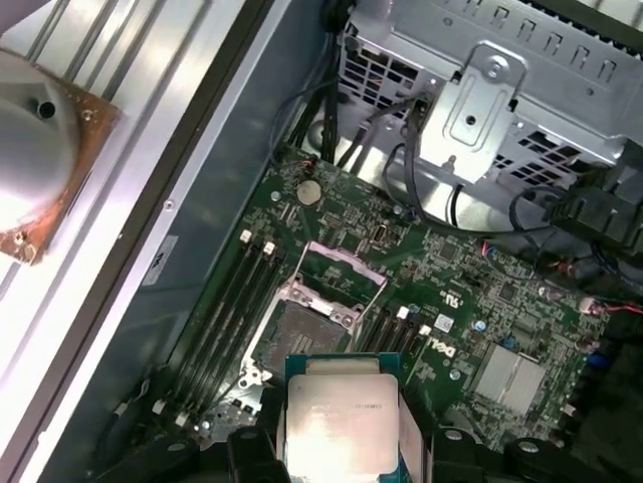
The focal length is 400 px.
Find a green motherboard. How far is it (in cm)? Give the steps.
Position in the image: (492, 342)
Edge pixels: (216, 267), (549, 431)
Size in the image = sqrt((549 - 216)^2 + (431 - 267)^2) = 371 px
True size ≈ 29.8 cm
Depth = focal length * true size / size in the image = 400 * 29.8 / 371 = 32.1 cm
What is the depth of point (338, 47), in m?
0.297
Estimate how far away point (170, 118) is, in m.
0.353
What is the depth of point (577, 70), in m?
0.250
